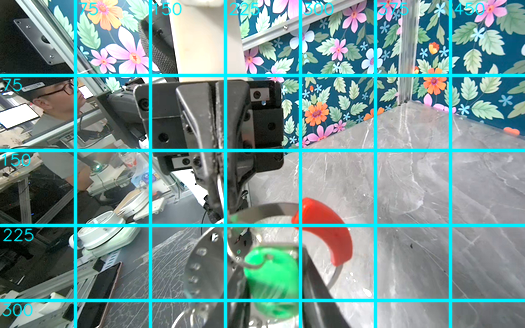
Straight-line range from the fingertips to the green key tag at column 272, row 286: 17 mm.
